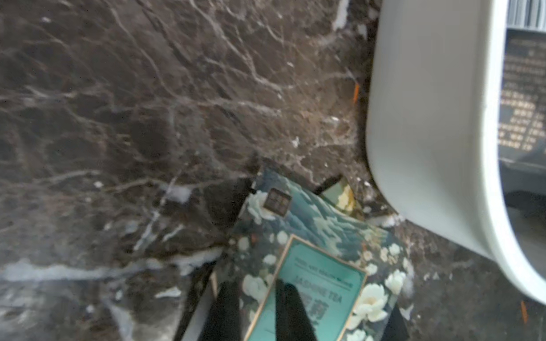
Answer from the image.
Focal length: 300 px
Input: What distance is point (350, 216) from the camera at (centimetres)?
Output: 13.5
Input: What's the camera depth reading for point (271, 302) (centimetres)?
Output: 12.0
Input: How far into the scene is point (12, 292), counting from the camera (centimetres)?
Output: 9.8
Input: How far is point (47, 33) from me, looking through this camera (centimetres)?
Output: 9.2
